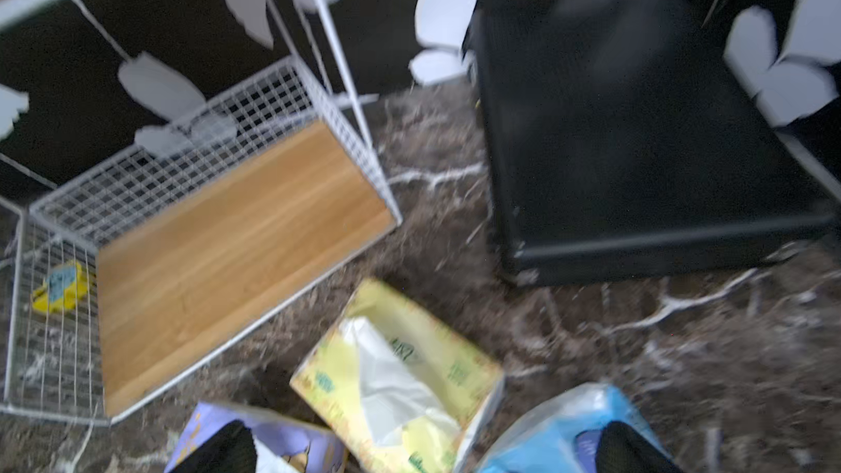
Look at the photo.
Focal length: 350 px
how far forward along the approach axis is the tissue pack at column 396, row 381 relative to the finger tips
Something like 9.6 cm.
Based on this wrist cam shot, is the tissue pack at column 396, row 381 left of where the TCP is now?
Yes
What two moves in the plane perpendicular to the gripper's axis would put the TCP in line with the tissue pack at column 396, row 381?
Move 1.7 cm left and 8.7 cm down.
